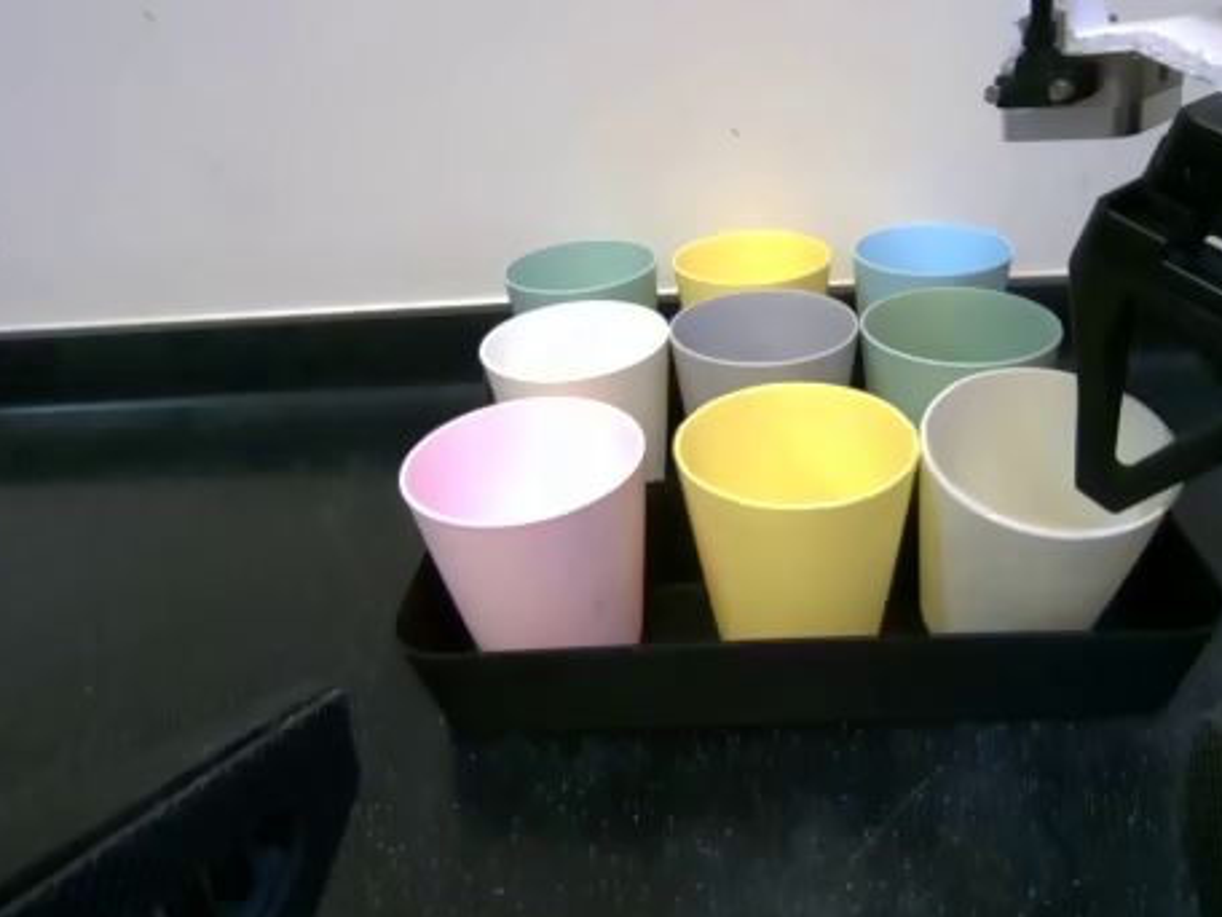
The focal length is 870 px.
**Which direction, right or left, should a viewer glance to move from the yellow cup at (797, 451) over to the pink cup at (521, 478) in this picture?**
left

**Which way, right or left, should the yellow cup at (797, 451) be pushed, as seen from the camera, to bring it to the middle of the picture?**
left

